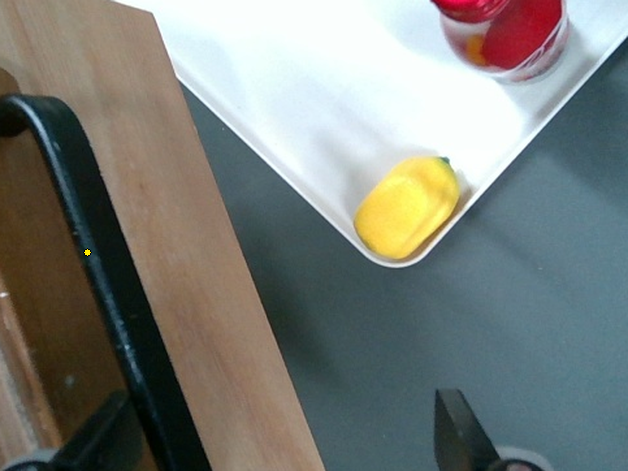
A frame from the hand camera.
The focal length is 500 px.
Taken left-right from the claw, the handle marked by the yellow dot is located 5.1 cm left.
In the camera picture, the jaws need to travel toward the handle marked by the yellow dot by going up.
